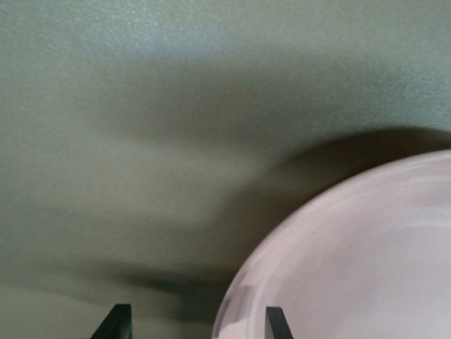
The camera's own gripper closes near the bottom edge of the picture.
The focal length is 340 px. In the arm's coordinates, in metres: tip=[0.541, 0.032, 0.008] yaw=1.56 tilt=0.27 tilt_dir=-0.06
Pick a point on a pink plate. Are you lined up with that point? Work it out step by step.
Pink plate: pixel (379, 271)
Where the gripper would land: (199, 314)
Error right in the picture ≈ 0.089 m
Error up in the picture ≈ 0.026 m
Picture right, in the arm's axes = (cos(yaw), sin(yaw)) = (cos(1.56), sin(1.56)) = (0.011, 1.000)
Picture up, in the arm's axes = (-sin(yaw), cos(yaw)) = (-1.000, 0.011)
Move = error right × picture right + error up × picture up = 0.089 × (0.011, 1.000) + 0.026 × (-1.000, 0.011) = (-0.025, 0.089) m
Target = tip + move = (0.541, 0.032) + (-0.025, 0.089) = (0.516, 0.121) m
Length of the move = √((-0.025)² + 0.089²) = 0.092 m
Lined up (within 0.02 m)? 0.092 ≥ 0.02, so no
